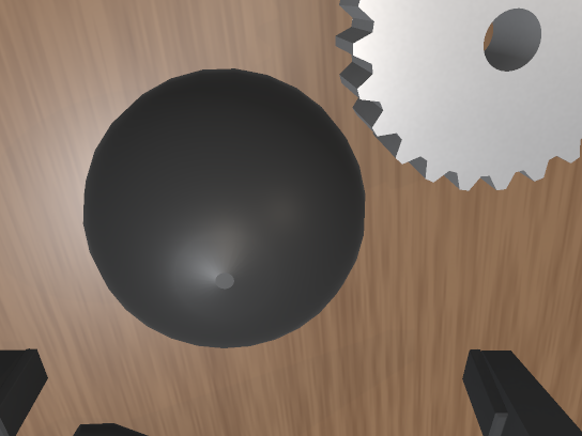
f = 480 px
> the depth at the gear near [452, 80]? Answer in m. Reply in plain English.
From the lens, the gear near [452, 80] is about 0.077 m away.
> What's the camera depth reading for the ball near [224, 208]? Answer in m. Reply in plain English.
Measured from the camera, the ball near [224, 208] is 0.056 m away.
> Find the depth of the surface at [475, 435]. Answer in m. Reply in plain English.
Seen from the camera, the surface at [475, 435] lies at a depth of 0.135 m.
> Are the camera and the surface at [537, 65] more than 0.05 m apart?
yes
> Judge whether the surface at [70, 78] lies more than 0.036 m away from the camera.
yes
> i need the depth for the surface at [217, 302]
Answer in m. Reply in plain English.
Relative to the camera, the surface at [217, 302] sits at a depth of 0.059 m.
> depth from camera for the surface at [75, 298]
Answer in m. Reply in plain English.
The camera's distance to the surface at [75, 298] comes out to 0.106 m.
